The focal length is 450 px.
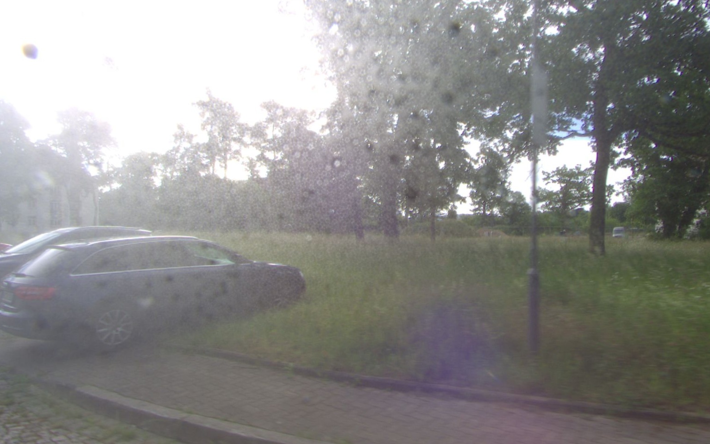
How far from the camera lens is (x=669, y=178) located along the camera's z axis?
124ft

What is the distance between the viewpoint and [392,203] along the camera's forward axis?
118ft

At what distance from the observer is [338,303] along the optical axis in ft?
21.0

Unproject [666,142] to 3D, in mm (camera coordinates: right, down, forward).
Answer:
(12924, -3197, 18417)

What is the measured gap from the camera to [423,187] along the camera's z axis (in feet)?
120

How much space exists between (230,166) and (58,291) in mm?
66661

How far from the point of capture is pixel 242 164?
6873 cm

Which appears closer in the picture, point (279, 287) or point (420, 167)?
point (279, 287)

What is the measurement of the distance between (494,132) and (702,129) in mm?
8214

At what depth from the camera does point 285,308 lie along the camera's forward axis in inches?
307

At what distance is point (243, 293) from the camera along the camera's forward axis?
7409 mm

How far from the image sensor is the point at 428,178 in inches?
1342

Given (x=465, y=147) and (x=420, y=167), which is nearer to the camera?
(x=465, y=147)

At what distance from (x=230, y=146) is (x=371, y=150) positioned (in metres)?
53.4

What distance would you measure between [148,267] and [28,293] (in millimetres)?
1967

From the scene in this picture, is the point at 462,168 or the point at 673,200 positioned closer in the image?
the point at 462,168

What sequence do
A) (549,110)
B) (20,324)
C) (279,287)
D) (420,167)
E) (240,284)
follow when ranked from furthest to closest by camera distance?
(420,167)
(279,287)
(240,284)
(20,324)
(549,110)

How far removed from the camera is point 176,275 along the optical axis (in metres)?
6.63

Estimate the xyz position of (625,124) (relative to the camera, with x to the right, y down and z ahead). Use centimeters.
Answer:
(1340, -462, 2211)

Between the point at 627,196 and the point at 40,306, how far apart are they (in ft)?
147

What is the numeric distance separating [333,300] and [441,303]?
233cm

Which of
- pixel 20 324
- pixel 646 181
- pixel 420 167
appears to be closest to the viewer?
pixel 20 324

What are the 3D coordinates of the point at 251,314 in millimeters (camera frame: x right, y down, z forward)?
(-1839, 1592, 8134)
